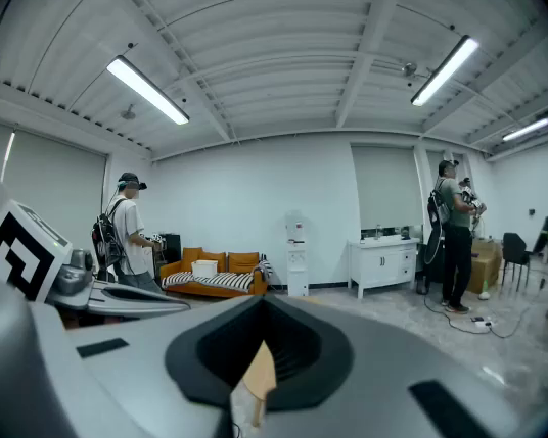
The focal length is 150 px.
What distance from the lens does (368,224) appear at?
244.3cm

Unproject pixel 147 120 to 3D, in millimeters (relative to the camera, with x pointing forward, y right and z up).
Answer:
(1702, -1896, 1508)

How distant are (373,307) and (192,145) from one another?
3.764 metres

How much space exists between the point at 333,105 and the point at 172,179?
3.100 metres

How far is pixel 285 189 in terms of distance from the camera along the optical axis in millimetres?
2446

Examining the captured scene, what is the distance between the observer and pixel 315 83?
1535mm

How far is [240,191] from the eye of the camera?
2506mm

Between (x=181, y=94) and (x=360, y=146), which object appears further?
(x=360, y=146)

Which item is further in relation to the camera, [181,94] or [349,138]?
[349,138]

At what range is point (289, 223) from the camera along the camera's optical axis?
2192 mm

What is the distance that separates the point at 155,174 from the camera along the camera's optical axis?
8.827 ft

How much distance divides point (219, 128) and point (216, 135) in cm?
42.4

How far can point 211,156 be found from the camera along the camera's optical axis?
2580 mm

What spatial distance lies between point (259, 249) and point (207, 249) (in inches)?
36.45

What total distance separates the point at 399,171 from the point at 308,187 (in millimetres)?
1858

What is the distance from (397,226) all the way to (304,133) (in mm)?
2341

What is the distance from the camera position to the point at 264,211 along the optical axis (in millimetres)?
2460

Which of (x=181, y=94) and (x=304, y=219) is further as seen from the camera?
(x=304, y=219)

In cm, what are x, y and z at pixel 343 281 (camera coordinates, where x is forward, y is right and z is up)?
(231.2, 112.9, -101.1)

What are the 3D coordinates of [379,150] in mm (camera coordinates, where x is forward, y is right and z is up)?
(2460, 1980, 1279)

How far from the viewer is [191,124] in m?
2.058
